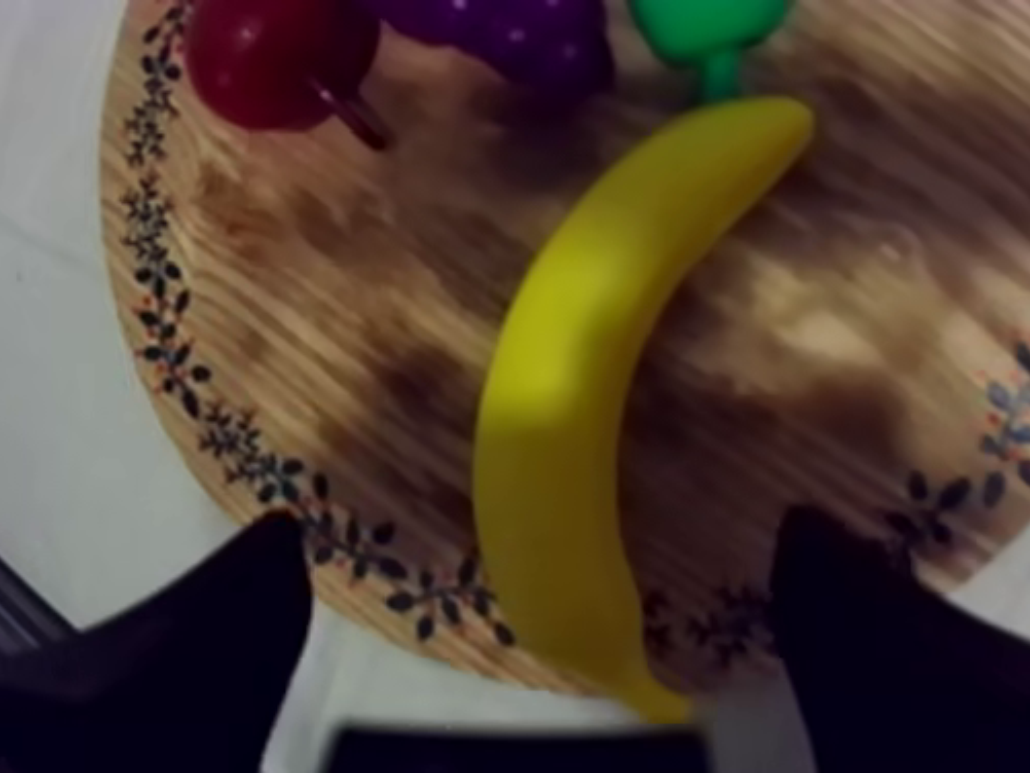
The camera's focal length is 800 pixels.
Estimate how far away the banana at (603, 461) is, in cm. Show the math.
Actual size ≈ 12.4 cm
Endpoints: (559, 670), (675, 123)
Size in the image = √((675 − 559)² + (670 − 123)²) = 559 px
Distance = focal length × actual size / size in the image = 800 × 12.4 / 559 = 17.7 cm
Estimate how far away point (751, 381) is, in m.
0.188
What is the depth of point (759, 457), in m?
0.187
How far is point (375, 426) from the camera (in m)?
0.210
